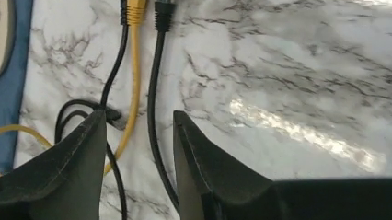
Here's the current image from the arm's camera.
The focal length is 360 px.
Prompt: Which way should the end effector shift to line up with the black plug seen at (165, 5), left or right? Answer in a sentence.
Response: From the hand's current position, the black plug seen at (165, 5) is to the right.

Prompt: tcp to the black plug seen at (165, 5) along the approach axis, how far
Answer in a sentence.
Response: Looking down the gripper's axis, the fingertips are behind the black plug seen at (165, 5) by 12.7 cm.

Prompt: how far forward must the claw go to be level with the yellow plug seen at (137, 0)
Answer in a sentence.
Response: The yellow plug seen at (137, 0) lies ahead of the gripper tips, along the gripper axis, by 14.5 cm.

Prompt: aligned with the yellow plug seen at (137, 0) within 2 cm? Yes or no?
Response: no

